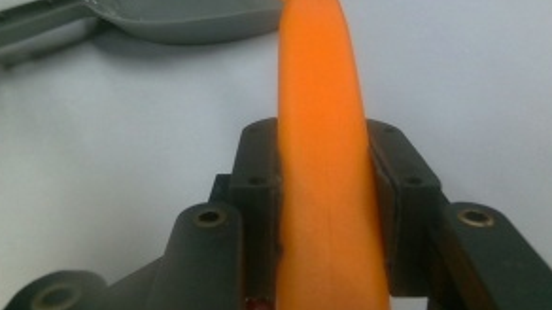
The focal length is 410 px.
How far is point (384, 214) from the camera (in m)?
0.08
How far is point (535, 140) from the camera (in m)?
0.21
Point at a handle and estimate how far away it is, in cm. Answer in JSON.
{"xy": [12, 25], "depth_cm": 27.8}
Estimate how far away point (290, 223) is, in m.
0.08
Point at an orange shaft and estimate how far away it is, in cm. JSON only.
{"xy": [331, 303], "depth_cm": 7.1}
